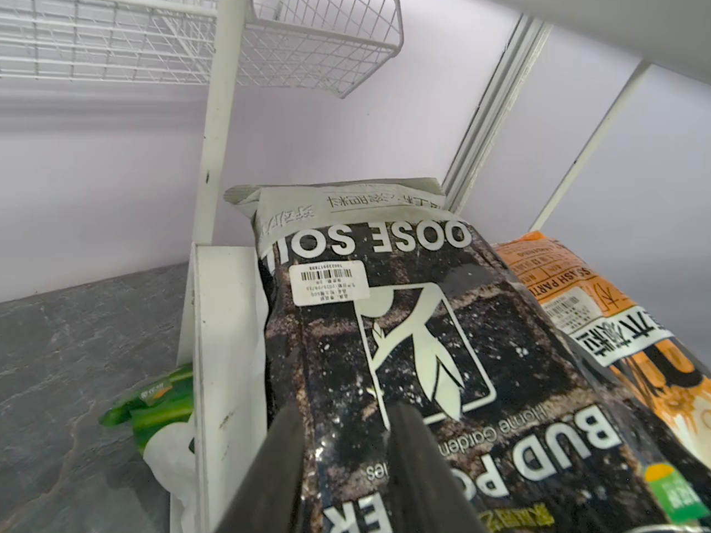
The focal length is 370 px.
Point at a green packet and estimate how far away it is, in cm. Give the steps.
Pixel: (158, 405)
Opposite edges: (140, 386), (167, 425)
Apparent span = sqrt((167 - 140)^2 + (425 - 386)^2) = 47 px
Physical span: about 3.2 cm
Depth = focal length * physical span / apparent span = 370 * 3.2 / 47 = 25.2 cm
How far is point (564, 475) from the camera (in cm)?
13.5
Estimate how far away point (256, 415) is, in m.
0.15
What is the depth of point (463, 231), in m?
0.23
